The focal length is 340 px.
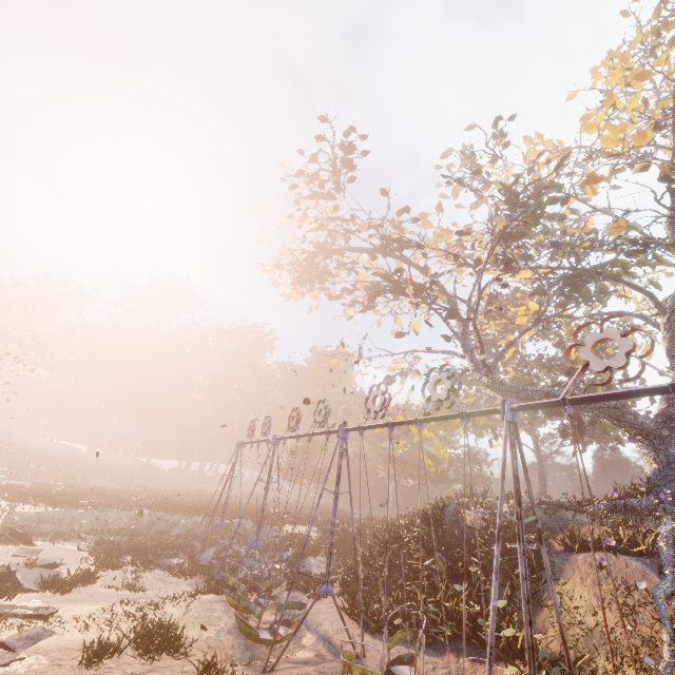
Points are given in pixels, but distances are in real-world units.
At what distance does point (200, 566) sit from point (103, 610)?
6.50 meters

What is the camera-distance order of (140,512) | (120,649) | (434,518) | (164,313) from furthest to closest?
1. (164,313)
2. (140,512)
3. (434,518)
4. (120,649)

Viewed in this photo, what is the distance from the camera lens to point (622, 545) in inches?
476

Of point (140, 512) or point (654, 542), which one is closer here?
point (654, 542)

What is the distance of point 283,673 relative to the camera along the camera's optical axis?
8.30 meters

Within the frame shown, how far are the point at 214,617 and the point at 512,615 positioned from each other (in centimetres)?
967

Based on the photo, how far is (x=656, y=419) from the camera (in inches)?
631

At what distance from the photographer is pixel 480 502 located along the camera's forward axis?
61.3 ft

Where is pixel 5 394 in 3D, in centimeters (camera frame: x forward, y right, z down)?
(7144, -7021, 1217)

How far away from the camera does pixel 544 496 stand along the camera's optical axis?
129 feet

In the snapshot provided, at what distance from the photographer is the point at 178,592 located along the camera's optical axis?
41.9 ft

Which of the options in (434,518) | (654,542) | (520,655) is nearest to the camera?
(520,655)

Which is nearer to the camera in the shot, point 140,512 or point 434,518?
point 434,518

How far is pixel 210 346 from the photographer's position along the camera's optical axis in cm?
7369

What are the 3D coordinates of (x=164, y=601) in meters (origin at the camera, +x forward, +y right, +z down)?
(11.21, -5.76, 8.78)

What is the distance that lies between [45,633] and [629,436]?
23.3 metres

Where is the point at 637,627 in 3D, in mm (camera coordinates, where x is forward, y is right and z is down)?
(8930, 7939, 7660)

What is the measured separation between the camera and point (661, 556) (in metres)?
11.4

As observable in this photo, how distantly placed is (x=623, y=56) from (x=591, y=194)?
10.9 metres

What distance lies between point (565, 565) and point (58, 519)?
25.6 m

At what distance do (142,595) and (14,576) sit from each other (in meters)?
4.00

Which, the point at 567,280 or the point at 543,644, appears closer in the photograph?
the point at 543,644

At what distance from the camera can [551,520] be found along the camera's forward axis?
14.6 metres
